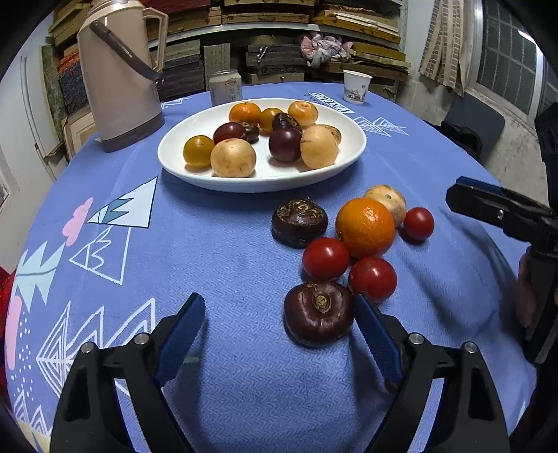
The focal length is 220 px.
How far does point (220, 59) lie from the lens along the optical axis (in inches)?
36.60

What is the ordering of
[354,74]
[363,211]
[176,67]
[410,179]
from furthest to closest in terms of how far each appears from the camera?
[176,67]
[354,74]
[410,179]
[363,211]

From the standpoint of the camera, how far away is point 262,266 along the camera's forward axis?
154mm

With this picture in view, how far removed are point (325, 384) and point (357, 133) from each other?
0.265 m

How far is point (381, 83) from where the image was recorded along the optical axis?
3.806 ft

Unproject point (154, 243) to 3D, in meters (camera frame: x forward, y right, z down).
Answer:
(0.166, -0.110, 0.006)

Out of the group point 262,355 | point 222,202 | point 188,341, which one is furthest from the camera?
point 222,202

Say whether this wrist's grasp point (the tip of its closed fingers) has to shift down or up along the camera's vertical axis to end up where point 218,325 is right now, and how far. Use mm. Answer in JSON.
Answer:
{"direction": "down", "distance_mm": 22}

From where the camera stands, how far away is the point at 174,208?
0.632 ft

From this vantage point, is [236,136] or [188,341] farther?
[236,136]

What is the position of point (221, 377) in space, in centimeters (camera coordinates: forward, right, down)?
(10.3, -3.4, 8.2)

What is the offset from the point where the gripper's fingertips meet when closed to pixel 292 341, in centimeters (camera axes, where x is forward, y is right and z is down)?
(-1.1, 0.8, 2.8)

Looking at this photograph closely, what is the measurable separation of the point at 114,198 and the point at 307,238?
0.240m

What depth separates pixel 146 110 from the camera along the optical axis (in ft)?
0.999

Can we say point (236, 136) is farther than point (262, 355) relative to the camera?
Yes

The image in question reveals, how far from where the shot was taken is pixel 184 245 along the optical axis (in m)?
0.165

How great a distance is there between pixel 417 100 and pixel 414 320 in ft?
6.024

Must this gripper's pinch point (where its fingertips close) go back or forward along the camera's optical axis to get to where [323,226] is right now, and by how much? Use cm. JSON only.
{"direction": "forward", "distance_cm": 2.7}

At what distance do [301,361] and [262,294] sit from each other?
0.051 m

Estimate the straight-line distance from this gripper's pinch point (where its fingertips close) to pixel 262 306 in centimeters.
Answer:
1.5

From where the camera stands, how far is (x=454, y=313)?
0.398ft

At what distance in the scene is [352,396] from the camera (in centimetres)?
9.5

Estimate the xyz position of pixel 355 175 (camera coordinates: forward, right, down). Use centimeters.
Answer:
(22.9, 8.7, -7.1)

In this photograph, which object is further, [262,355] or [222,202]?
[222,202]

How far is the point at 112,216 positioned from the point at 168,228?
9.0cm

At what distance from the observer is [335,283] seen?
0.126m

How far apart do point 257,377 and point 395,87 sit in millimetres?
1933
